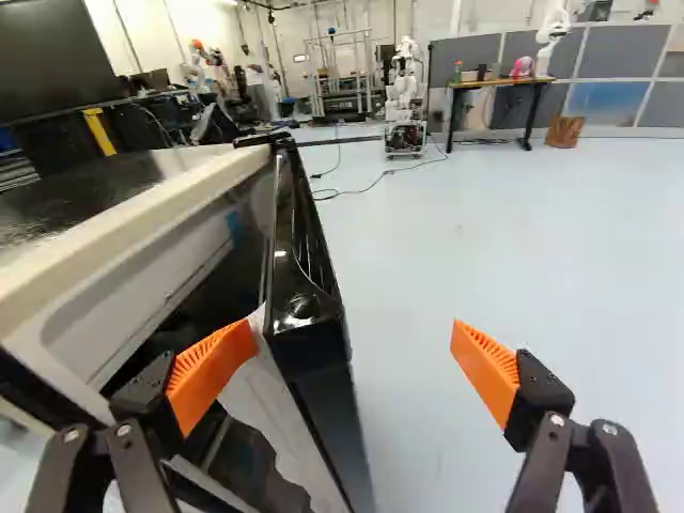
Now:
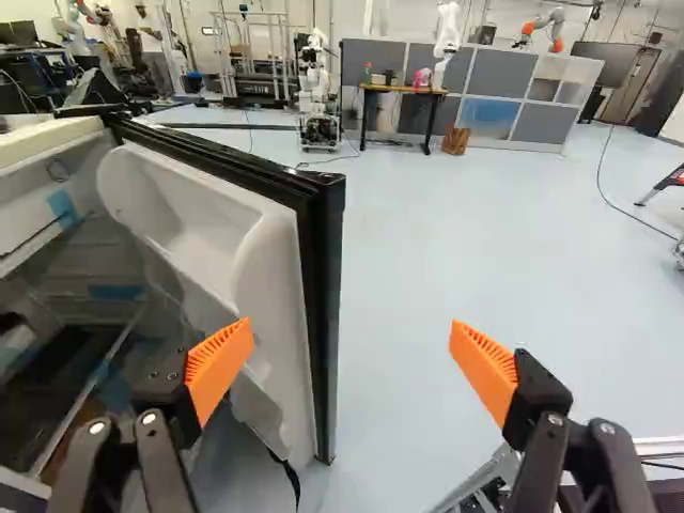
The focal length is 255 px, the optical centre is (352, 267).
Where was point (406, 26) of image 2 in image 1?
[498, 17]
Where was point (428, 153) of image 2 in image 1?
[528, 148]
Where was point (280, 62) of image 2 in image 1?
[363, 76]
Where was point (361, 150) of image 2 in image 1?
[448, 152]
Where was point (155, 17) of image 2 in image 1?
[256, 53]
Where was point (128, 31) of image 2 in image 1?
[235, 68]
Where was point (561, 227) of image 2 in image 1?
out of view
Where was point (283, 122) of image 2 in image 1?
[369, 133]
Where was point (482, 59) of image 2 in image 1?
[596, 38]
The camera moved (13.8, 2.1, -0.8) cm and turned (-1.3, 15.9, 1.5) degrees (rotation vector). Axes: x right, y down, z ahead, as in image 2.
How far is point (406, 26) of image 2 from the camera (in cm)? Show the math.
Match in image 1: (498, 17)
Lens distortion: too large to triangulate
Depth: about 583.7 cm
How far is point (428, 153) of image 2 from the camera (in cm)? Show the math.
Match in image 1: (528, 148)
Lens distortion: small
With the camera's turn undone = (528, 148) rotated by (1.3, -15.9, -1.5) degrees = (437, 154)
Shift in x = 437 - 428 = 9 px, too small to triangulate
Depth: about 341.7 cm
